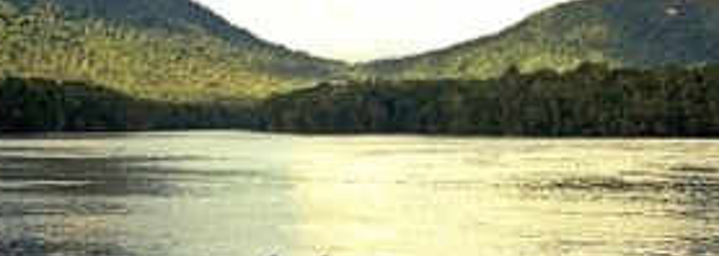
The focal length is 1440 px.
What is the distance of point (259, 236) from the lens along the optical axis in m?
61.3

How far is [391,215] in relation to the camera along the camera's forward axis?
7309 cm

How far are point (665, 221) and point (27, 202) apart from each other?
33.9 meters

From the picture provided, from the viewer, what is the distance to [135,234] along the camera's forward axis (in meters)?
61.3

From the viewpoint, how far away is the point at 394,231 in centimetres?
6409

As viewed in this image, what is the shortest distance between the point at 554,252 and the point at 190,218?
2227 centimetres

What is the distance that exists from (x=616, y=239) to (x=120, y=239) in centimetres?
2037

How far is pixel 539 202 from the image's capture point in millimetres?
79984

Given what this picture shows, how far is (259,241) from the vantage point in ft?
193

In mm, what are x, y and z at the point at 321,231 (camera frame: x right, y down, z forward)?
(-1691, 4666, 64767)

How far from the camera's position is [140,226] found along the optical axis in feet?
214

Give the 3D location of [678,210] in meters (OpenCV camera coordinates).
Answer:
(16.28, 4.22, 73.25)

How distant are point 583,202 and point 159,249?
31830mm

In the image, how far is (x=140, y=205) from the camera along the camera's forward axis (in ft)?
256

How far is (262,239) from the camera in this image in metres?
60.0

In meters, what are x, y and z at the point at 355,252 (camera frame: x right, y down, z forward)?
(-0.15, 4.77, 55.21)
